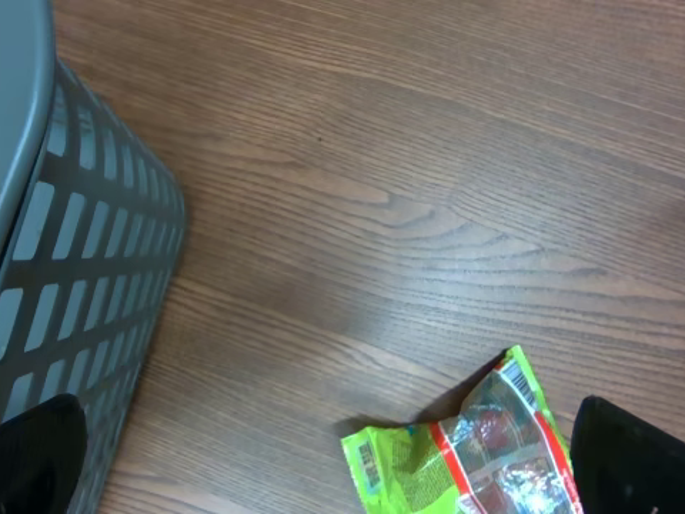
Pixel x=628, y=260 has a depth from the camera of 386 millimeters.
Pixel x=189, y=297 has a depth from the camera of 385 millimeters.
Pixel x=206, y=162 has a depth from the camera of 388 millimeters.
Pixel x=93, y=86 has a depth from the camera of 391 millimeters.
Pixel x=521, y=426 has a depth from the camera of 345 millimeters.
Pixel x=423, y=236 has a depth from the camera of 386 millimeters.
